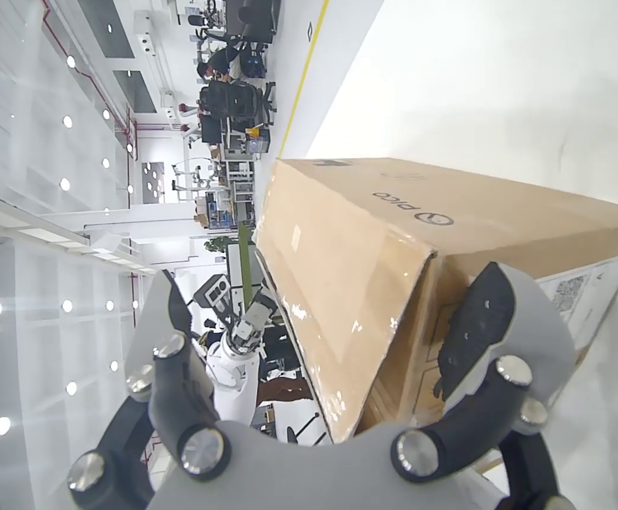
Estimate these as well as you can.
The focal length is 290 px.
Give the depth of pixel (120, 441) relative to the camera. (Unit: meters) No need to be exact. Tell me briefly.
The distance from the camera to pixel (120, 441) is 0.07 m.

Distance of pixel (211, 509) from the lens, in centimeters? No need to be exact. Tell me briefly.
The range from the camera to pixel (211, 509) is 5 cm.

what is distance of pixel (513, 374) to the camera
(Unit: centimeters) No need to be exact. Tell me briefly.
The camera is separated from pixel (513, 374) by 7 cm.

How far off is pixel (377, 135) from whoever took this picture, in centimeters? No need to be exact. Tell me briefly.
Pixel (377, 135) sits 43 cm from the camera.

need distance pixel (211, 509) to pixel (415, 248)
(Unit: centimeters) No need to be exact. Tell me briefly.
Between pixel (211, 509) and pixel (415, 248), the distance is 9 cm.

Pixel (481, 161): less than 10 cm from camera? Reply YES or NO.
NO

